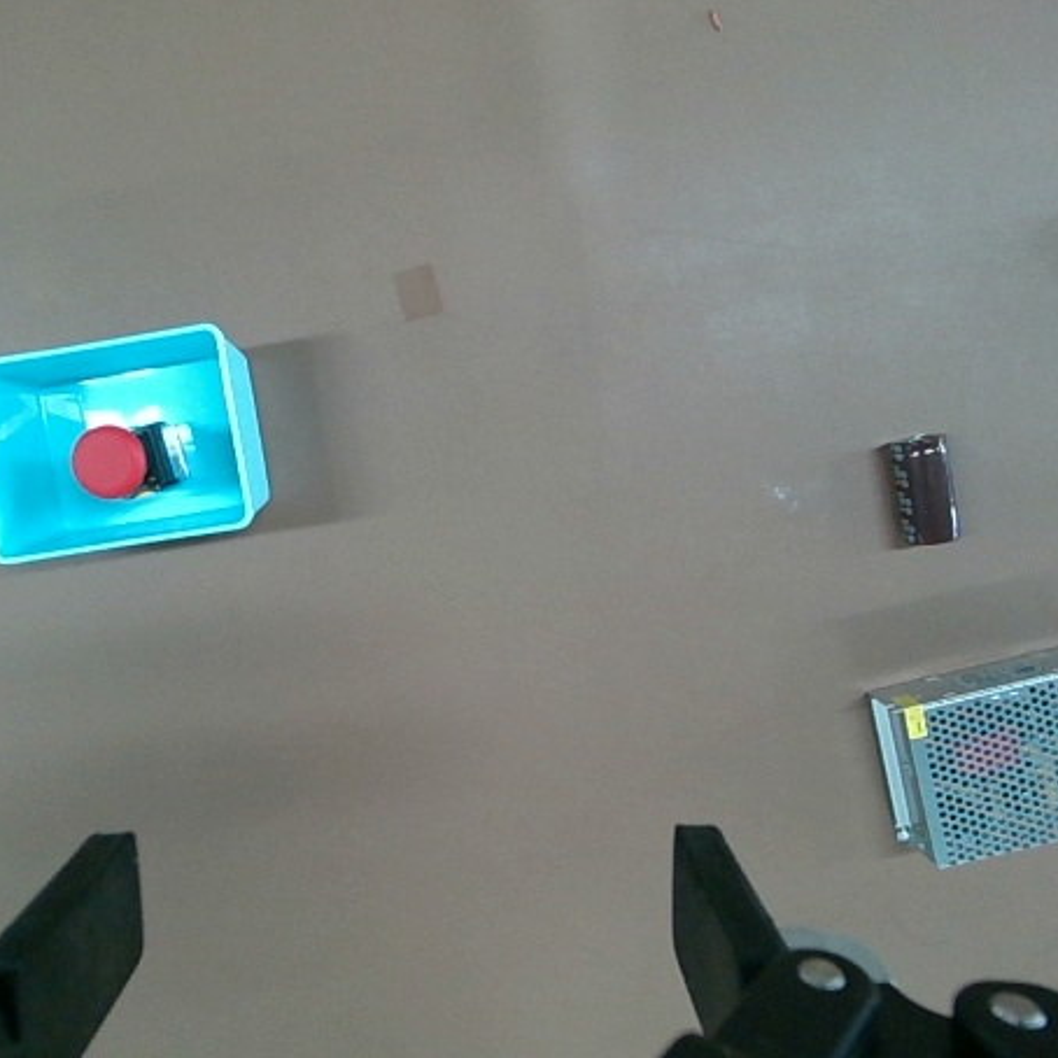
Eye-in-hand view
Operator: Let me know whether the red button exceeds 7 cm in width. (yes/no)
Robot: no
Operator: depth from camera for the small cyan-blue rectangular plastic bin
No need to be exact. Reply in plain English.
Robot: The depth of the small cyan-blue rectangular plastic bin is 52 cm.
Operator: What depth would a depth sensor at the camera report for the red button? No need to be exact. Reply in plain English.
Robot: In this image, the depth of the red button is roughly 46 cm.
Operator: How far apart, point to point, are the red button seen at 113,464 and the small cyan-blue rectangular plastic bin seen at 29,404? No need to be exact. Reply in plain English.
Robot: The real-world distance between the red button seen at 113,464 and the small cyan-blue rectangular plastic bin seen at 29,404 is approximately 10 cm.
